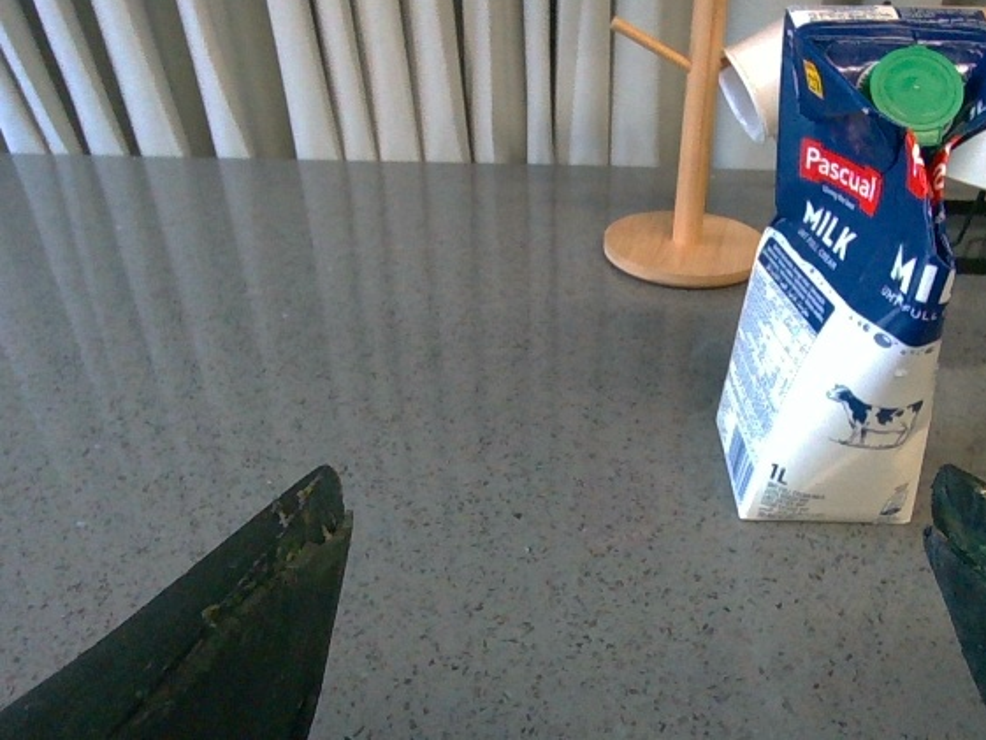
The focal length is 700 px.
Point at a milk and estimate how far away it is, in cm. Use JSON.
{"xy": [853, 285], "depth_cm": 24.3}
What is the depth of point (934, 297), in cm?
21.6
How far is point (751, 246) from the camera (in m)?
0.527
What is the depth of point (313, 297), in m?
0.476
